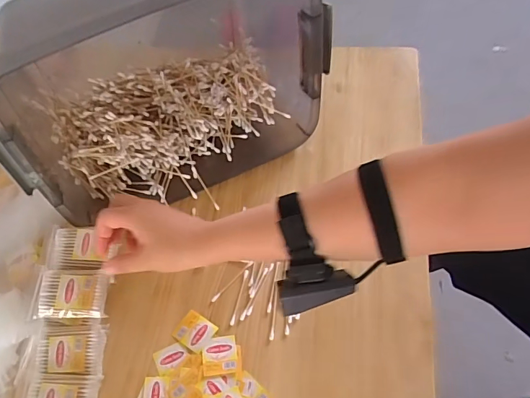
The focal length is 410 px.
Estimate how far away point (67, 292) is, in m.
0.47
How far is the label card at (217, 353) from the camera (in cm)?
46.4
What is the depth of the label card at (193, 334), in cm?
48.4
